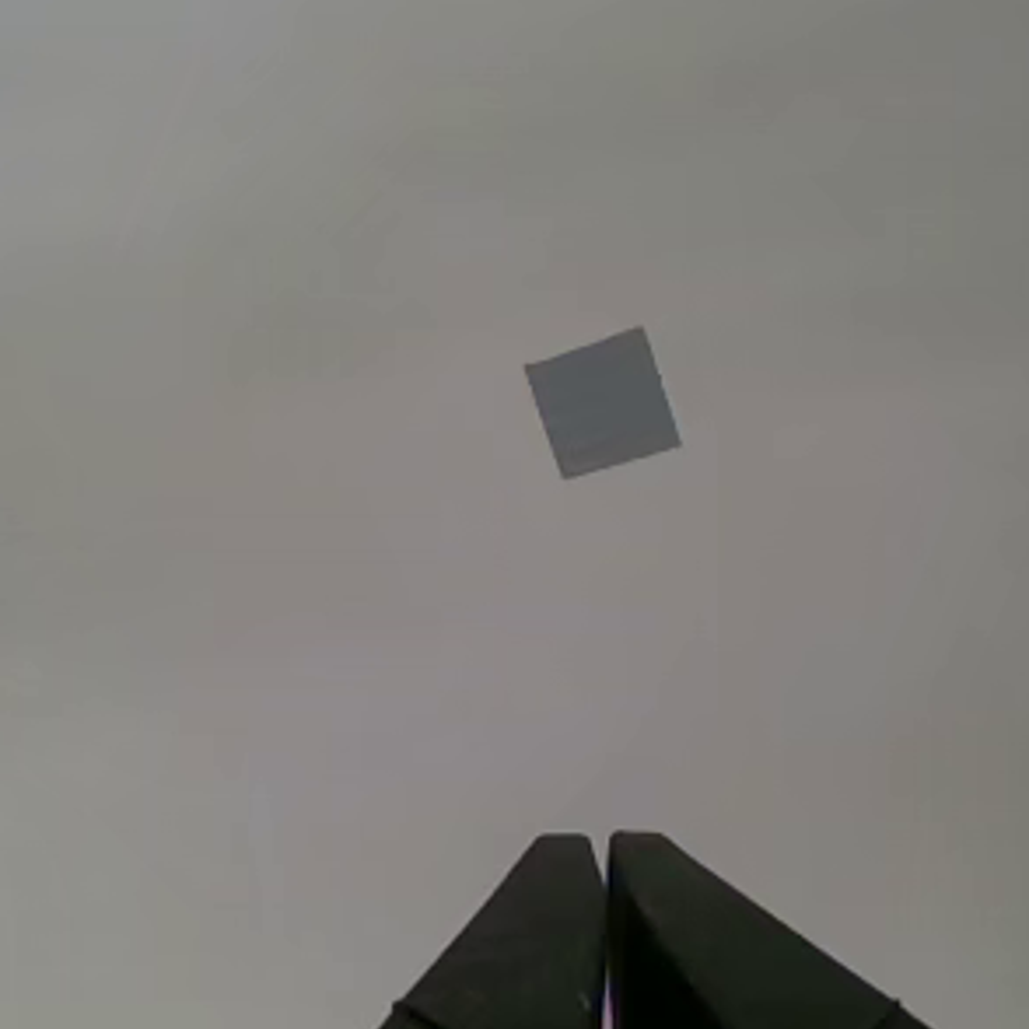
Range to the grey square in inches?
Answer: 10.0
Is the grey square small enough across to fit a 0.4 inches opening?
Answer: No.
